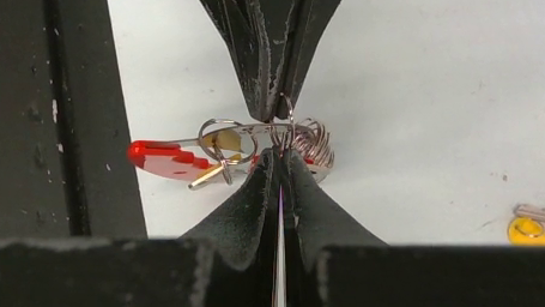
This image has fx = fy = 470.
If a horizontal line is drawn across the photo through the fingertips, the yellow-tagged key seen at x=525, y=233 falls below it.
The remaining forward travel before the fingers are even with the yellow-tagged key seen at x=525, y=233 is 4.9 centimeters.
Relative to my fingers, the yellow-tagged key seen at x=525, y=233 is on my right.
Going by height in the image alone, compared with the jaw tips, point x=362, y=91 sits higher.
